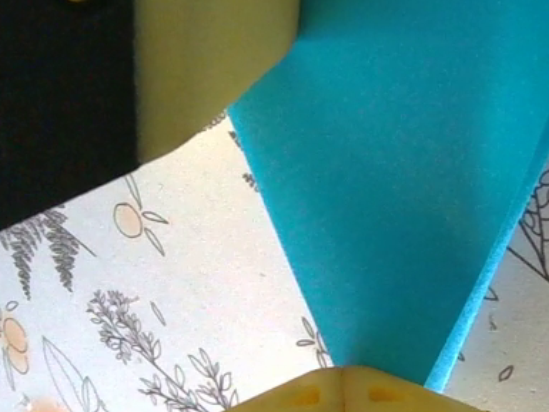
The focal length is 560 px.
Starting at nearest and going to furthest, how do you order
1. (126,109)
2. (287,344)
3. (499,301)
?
(126,109) → (499,301) → (287,344)

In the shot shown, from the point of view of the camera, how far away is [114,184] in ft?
0.408

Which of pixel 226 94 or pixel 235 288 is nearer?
pixel 226 94

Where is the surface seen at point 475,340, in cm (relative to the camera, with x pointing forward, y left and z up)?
(8.5, -3.1, -2.1)

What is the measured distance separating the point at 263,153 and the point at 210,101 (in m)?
0.032

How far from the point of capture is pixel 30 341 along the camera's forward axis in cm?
16.2

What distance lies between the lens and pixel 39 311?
0.156 metres

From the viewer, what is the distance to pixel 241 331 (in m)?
0.114

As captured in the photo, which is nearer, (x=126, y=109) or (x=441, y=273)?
(x=126, y=109)

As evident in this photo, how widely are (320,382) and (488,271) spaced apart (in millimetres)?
30

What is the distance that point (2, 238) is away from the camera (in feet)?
0.514

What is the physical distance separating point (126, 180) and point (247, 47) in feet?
0.197

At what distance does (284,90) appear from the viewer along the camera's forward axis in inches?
3.52

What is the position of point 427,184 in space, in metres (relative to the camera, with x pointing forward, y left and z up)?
(0.080, -0.022, 0.003)

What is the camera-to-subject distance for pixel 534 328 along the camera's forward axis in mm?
79

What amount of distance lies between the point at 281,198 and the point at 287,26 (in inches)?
1.15

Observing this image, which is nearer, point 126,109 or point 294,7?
point 126,109

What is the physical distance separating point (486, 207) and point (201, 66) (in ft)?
0.142

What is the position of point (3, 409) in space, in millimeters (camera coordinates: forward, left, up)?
(183, 83, -63)

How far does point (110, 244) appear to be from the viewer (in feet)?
0.428

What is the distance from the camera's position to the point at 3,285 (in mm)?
163

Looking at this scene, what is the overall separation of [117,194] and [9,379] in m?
0.087

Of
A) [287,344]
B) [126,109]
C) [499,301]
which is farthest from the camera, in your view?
[287,344]
